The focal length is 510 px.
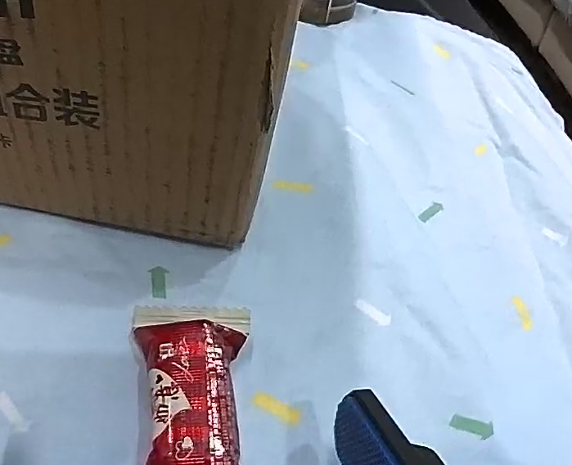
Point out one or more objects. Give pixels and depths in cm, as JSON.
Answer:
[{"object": "cardboard box", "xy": [26, 33], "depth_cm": 11.0}, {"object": "slippery red packet", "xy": [194, 422], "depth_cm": 11.7}]

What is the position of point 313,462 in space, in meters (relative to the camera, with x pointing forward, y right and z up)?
(0.133, 0.010, -0.064)

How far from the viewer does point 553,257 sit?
8.31 inches

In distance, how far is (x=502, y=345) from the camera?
6.84 inches

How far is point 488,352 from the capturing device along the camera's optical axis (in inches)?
6.71

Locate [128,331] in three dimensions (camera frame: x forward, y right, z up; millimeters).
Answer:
(147, -48, -31)

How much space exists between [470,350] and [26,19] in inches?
6.82

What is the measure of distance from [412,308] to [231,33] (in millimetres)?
113

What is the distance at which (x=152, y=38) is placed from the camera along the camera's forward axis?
0.112m

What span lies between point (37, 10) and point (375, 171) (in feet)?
0.509

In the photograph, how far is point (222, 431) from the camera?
0.118 m

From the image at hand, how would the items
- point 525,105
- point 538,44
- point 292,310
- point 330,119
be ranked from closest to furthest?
point 292,310 → point 330,119 → point 525,105 → point 538,44

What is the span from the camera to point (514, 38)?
4.460ft

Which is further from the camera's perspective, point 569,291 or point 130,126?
point 569,291

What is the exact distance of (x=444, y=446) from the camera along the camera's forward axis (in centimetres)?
14.4

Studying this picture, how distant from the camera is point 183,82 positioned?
12.1cm

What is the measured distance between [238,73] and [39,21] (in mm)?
52

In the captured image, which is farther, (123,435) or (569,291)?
(569,291)
